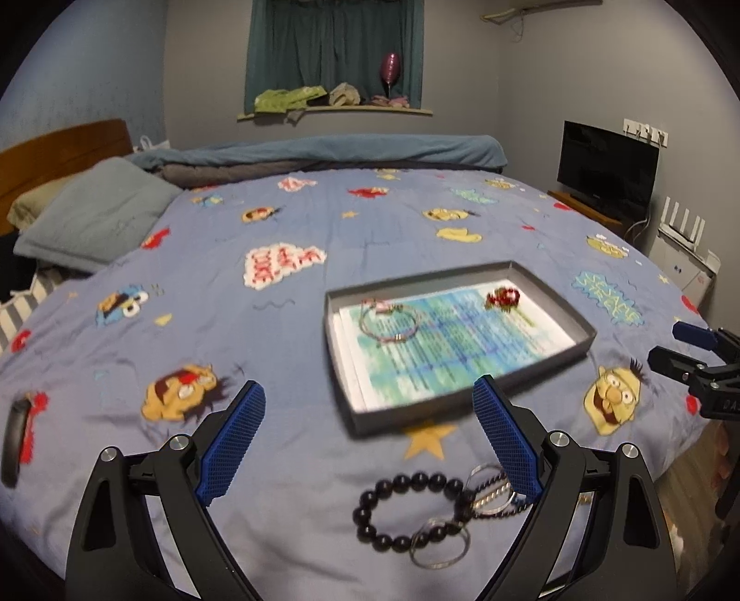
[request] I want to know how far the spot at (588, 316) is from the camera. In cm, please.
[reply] 34.3
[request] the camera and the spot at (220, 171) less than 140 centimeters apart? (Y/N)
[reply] Y
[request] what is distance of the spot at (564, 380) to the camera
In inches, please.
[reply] 9.9
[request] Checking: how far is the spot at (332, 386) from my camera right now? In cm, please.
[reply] 27.6
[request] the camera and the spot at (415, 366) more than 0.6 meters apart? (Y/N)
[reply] N
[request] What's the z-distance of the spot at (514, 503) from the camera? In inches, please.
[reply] 7.0
